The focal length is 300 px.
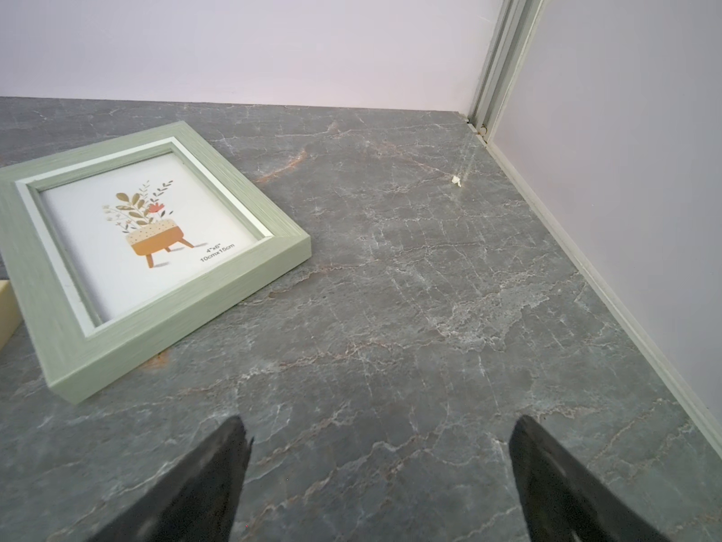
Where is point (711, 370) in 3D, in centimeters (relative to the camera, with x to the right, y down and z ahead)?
(24.5, 6.5, 20.2)

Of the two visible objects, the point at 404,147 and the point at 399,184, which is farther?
the point at 404,147

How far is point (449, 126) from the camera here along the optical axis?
0.41 metres

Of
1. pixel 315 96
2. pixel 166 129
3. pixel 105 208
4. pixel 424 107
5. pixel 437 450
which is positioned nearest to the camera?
pixel 437 450

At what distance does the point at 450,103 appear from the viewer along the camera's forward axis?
1.416 feet

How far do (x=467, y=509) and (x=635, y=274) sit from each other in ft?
0.80

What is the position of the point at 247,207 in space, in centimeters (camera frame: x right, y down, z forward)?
(-8.8, -4.7, 24.0)

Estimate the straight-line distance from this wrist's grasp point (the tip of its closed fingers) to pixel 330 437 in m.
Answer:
0.08

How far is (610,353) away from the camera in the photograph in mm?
206

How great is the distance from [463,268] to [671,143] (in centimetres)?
19.3

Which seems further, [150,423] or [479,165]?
[479,165]

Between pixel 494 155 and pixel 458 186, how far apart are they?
99 millimetres

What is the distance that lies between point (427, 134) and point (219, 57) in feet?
0.84

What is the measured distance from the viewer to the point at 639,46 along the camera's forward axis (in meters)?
0.25

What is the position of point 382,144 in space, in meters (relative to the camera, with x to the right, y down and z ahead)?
(0.027, -0.141, 0.360)

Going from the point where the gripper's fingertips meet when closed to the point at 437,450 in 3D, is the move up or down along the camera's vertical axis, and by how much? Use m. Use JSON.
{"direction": "down", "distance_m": 0.038}

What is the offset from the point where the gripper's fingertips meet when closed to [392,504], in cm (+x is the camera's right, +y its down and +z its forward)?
(0.6, 5.3, 4.9)

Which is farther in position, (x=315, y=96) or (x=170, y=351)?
(x=315, y=96)

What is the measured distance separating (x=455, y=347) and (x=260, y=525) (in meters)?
0.14

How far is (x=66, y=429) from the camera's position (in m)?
0.16

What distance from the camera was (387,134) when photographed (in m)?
0.38

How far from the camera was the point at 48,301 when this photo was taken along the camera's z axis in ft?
0.58

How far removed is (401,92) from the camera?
0.41m

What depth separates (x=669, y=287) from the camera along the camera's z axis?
23.4cm

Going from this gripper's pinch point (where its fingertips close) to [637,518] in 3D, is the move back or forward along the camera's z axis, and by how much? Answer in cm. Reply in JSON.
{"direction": "back", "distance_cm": 3.5}

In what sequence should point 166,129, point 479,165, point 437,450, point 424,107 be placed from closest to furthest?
1. point 437,450
2. point 166,129
3. point 479,165
4. point 424,107

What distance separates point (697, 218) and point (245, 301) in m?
0.34
